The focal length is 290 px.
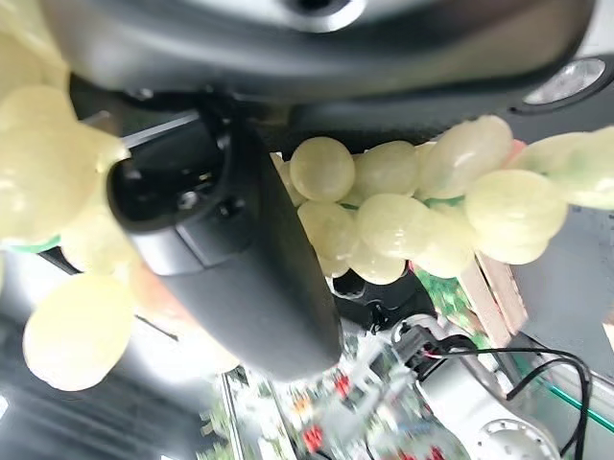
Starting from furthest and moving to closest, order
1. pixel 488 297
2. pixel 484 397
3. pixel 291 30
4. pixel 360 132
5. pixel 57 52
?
1. pixel 488 297
2. pixel 484 397
3. pixel 360 132
4. pixel 57 52
5. pixel 291 30

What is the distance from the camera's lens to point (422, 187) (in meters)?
0.107

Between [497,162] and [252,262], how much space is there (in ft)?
0.291

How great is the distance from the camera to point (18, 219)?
0.076 m

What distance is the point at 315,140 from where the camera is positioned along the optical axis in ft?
0.322

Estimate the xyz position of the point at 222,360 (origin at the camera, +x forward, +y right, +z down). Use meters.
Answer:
(0.094, -0.027, 0.040)

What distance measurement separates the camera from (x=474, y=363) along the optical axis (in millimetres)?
283

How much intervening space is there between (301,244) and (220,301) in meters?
0.025

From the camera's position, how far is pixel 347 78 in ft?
0.168

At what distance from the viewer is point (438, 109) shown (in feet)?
0.205

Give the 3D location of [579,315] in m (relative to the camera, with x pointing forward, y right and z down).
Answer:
(0.559, 0.542, 0.154)

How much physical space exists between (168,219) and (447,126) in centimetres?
8.5

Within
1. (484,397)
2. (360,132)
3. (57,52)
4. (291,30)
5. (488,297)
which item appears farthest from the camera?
(488,297)

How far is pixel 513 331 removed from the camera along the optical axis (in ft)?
2.485

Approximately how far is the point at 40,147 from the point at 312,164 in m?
0.074

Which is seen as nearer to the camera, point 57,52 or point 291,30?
point 291,30

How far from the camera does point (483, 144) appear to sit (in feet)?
0.305

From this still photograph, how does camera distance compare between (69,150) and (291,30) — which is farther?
(69,150)

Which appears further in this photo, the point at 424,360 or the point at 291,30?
the point at 424,360

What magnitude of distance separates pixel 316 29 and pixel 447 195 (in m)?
0.080

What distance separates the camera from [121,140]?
62 millimetres

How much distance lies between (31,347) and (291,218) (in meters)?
0.100

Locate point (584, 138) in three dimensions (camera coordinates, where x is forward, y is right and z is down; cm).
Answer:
(9.0, 8.9, -3.1)
